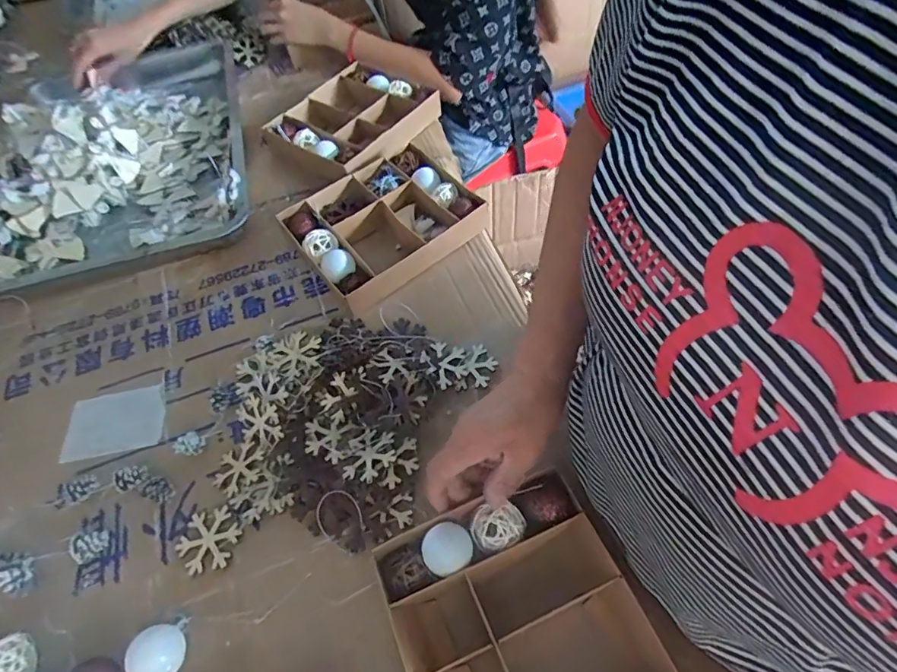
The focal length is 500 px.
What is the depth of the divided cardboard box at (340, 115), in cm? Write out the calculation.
Opposite edges: (261, 136), (440, 101)
True span ≈ 26.7 cm
Apparent span = √((440 − 261)² + (136 − 101)²) = 182 px
Distance from the camera = focal length × true span / apparent span = 500 × 26.7 / 182 = 73.4 cm
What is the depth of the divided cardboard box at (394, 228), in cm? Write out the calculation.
Opposite edges: (313, 268), (450, 176)
True span ≈ 20.5 cm
Apparent span = √((450 − 313)² + (268 − 176)²) = 165 px
Distance from the camera = focal length × true span / apparent span = 500 × 20.5 / 165 = 62.1 cm
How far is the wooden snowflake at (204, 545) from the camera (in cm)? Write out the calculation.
Opposite edges: (174, 549), (243, 530)
True span ≈ 6.2 cm
Apparent span = √((243 − 174)² + (549 − 530)²) = 72 px
Distance from the camera = focal length × true span / apparent span = 500 × 6.2 / 72 = 43.1 cm
